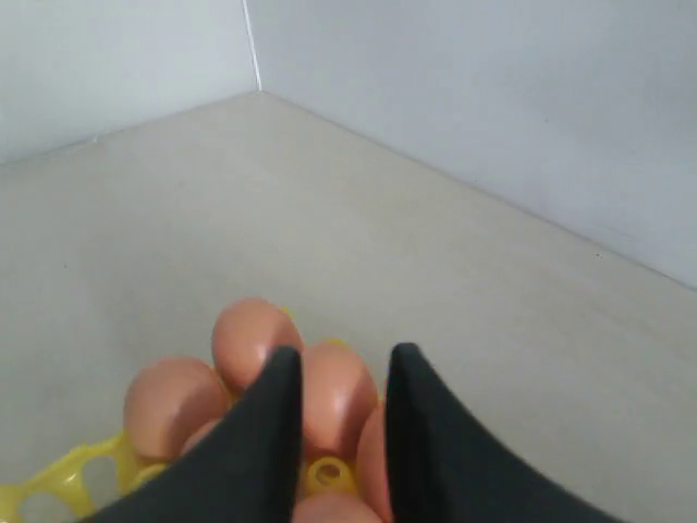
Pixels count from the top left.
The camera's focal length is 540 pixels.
1. which is nearer, the brown eggs seen at (x=328, y=398) or the point at (x=645, y=326)
the brown eggs seen at (x=328, y=398)
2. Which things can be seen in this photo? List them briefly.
Eggs, a holder, gripper fingers, a flat surface and pale walls.
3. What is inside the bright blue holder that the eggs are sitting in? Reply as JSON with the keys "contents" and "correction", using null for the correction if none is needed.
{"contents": "eggs", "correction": "the holder is yellow, not blue"}
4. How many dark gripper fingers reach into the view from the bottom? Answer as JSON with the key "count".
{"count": 2}
